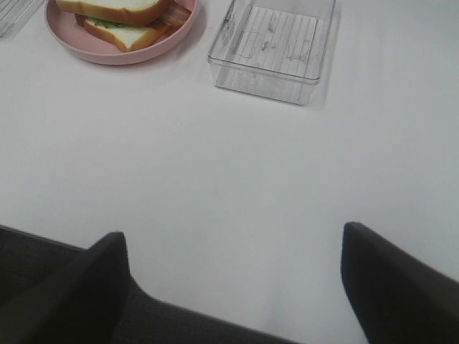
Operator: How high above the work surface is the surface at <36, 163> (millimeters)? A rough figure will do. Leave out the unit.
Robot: 0
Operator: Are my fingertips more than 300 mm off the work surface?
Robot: No
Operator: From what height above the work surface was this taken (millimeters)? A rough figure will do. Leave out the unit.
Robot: 343
